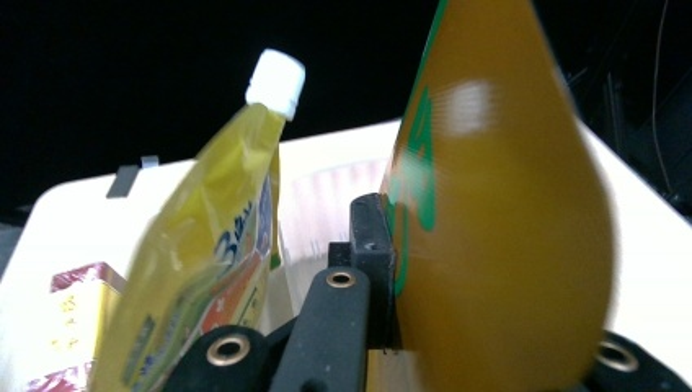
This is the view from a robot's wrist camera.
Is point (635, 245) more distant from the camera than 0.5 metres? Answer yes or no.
no
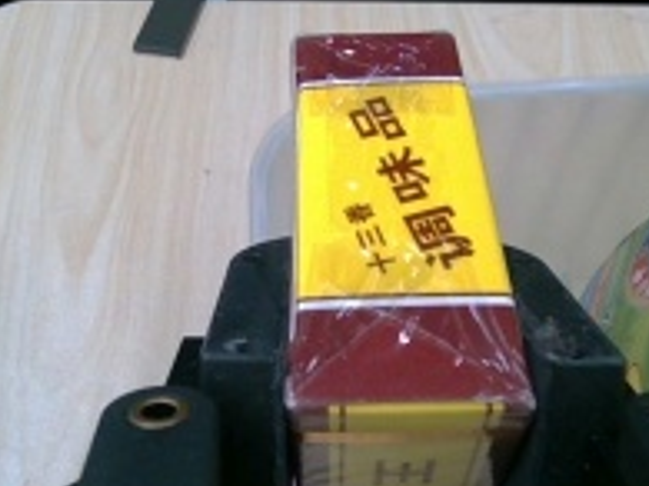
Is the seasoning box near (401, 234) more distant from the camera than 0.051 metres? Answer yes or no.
yes
